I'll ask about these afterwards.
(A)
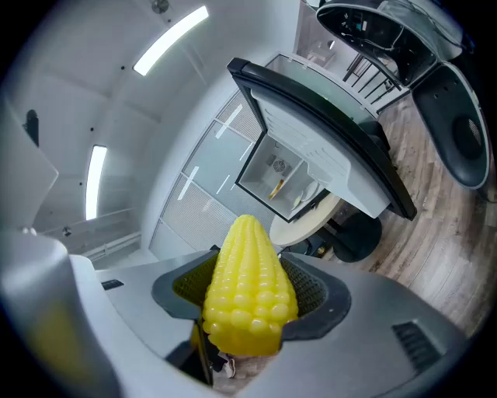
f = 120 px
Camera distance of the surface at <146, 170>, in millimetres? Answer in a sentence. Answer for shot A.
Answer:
It's about 2105 millimetres away.
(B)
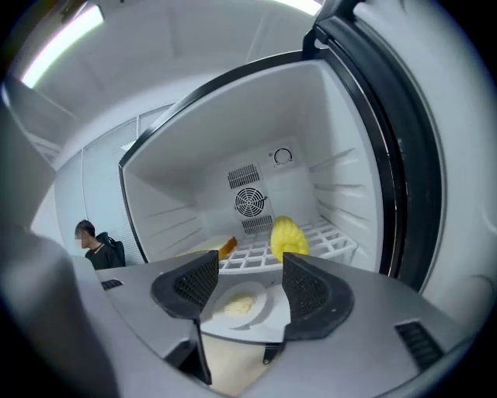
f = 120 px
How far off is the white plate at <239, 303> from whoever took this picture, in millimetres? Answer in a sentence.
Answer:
It's about 225 millimetres away.
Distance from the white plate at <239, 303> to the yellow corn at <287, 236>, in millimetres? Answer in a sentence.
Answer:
They're about 242 millimetres apart.
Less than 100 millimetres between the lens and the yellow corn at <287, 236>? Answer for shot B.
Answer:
No.
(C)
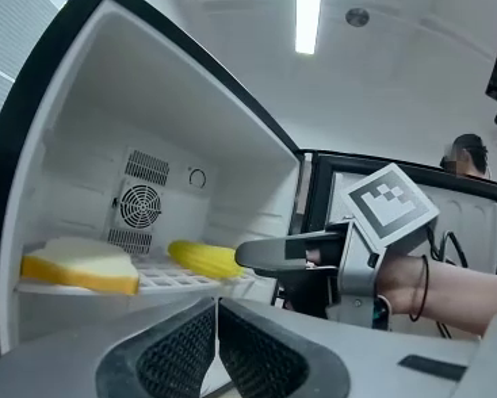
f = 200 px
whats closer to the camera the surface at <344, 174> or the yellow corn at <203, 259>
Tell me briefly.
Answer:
Going with the yellow corn at <203, 259>.
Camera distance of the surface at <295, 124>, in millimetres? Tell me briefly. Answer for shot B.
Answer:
Around 204 millimetres.
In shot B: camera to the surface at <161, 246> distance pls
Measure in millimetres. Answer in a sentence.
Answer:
It's roughly 209 millimetres from the lens.
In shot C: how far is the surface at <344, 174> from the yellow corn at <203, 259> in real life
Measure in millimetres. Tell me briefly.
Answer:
275 millimetres
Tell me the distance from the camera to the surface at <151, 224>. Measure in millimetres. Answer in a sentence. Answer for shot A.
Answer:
The surface at <151, 224> sits about 2241 millimetres away.
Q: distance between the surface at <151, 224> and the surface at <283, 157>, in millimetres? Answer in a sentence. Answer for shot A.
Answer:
The distance is about 3054 millimetres.
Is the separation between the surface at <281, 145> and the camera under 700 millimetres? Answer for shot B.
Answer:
Yes.
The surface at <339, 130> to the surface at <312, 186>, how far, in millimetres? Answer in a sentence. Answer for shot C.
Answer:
I get 2792 millimetres.
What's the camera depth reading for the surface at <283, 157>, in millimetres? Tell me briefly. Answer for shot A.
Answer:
Somewhere near 761 millimetres.
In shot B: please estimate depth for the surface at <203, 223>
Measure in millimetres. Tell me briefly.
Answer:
Depth: 360 millimetres.
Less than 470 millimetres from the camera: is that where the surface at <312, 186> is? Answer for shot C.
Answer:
Yes.
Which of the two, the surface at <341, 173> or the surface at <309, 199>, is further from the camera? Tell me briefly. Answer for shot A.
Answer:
The surface at <309, 199>, I'd say.
